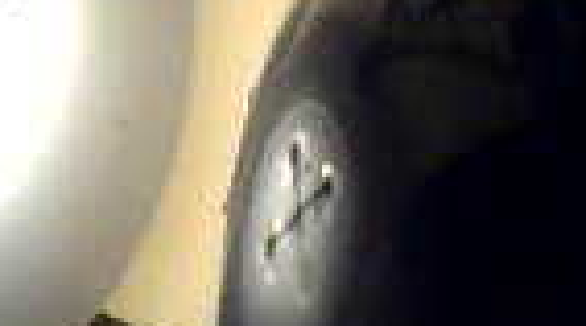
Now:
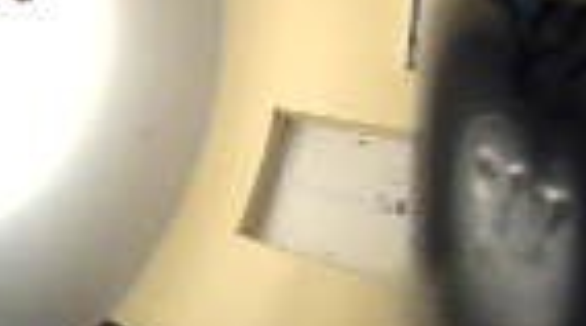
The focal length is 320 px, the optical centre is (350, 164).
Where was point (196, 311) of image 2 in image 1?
[187, 295]
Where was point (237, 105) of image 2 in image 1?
[211, 86]
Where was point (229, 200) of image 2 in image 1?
[209, 190]
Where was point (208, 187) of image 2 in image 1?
[188, 171]
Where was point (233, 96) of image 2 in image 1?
[207, 78]
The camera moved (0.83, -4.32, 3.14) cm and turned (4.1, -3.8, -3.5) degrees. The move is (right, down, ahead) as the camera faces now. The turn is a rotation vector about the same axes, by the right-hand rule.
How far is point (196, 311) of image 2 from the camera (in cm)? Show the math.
Match in image 1: (187, 295)
Lens distortion: too large to triangulate
Estimated depth ~ 281.5 cm
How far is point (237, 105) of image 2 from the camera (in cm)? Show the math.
Match in image 1: (211, 86)
Lens distortion: too large to triangulate
Estimated depth ~ 385.6 cm
